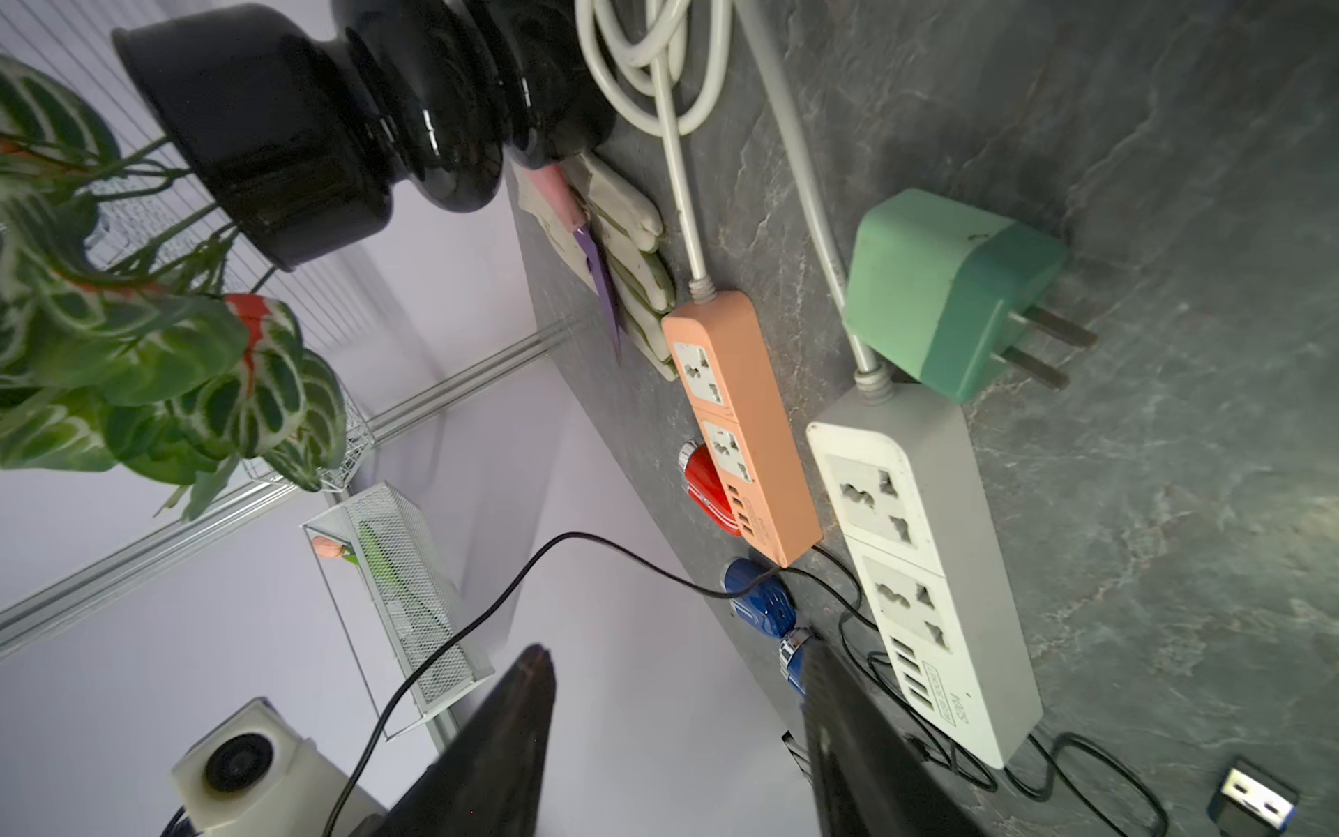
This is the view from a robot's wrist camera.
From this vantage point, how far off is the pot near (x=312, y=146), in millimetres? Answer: 190 mm.
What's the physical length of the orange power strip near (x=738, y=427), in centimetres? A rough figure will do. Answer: 15 cm.
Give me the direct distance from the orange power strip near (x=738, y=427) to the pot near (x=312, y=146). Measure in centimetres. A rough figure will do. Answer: 22 cm.
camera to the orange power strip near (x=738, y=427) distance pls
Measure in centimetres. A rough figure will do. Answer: 25 cm.
